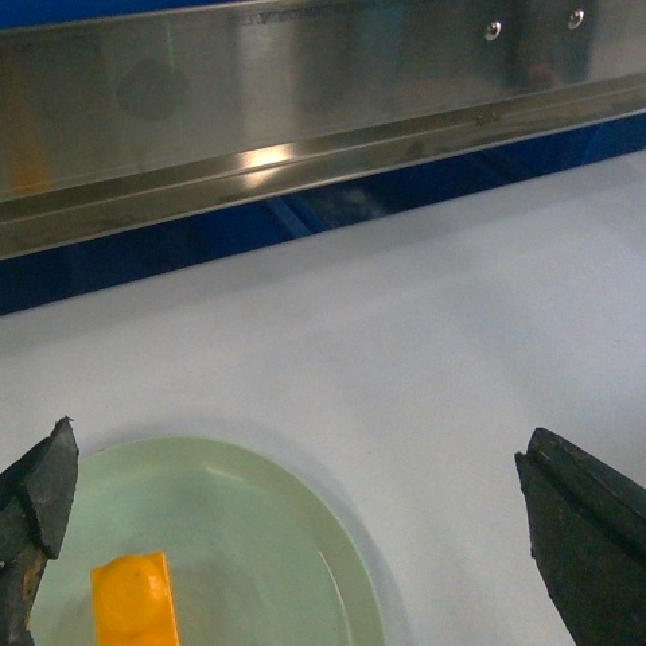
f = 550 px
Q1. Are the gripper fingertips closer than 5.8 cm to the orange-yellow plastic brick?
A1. No

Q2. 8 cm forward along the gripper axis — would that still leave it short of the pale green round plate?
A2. Yes

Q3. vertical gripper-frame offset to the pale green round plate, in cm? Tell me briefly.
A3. 14.6 cm down in the tool frame.

